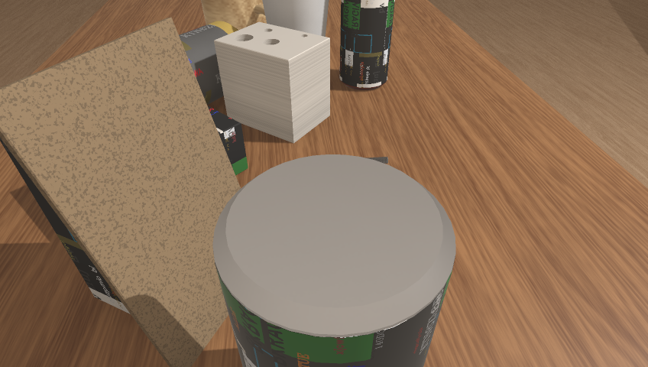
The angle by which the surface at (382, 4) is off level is 90 degrees.
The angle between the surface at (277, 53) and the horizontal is 2 degrees.
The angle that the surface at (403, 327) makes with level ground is 90 degrees.
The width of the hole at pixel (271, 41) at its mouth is 0.6 inches.
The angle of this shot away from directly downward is 51 degrees.
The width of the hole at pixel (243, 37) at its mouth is 0.7 inches.
